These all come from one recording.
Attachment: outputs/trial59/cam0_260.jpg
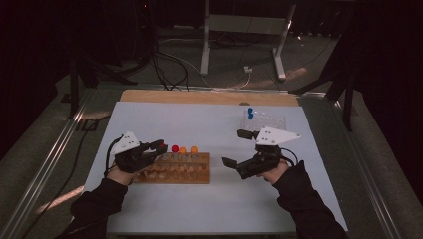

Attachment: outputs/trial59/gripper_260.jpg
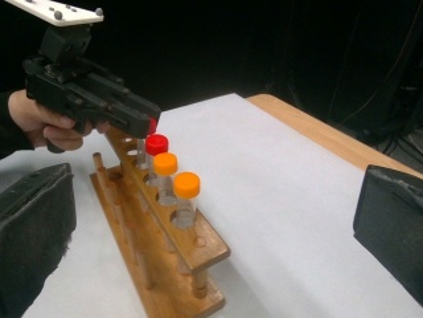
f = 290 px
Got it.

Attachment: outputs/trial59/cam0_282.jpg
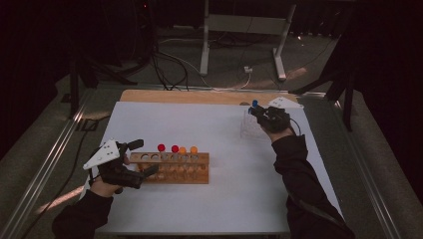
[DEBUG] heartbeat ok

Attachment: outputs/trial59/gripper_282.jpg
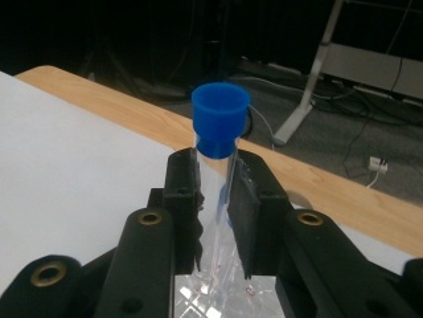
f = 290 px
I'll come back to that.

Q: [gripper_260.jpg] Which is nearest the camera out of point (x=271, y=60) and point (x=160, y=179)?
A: Point (x=160, y=179) is closer.
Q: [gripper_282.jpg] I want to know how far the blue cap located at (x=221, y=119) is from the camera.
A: 6.5 centimeters from the camera.
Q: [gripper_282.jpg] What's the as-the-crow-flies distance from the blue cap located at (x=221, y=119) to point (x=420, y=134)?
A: Around 187.2 centimeters, point to point.
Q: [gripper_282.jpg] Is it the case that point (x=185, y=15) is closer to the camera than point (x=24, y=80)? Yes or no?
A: no
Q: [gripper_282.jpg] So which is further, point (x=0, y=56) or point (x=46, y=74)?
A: It's point (x=0, y=56).
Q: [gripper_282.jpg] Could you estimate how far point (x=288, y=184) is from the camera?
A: I'd estimate 36.4 centimeters.
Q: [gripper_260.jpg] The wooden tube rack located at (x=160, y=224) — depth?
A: Somewhere near 24.3 centimeters.
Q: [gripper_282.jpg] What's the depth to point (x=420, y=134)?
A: Close to 159.0 centimeters.
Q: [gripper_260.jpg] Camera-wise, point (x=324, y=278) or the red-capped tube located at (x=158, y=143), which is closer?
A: The red-capped tube located at (x=158, y=143) is nearer the lens.
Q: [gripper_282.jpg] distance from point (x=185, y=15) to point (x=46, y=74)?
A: They're about 93.4 centimeters apart.
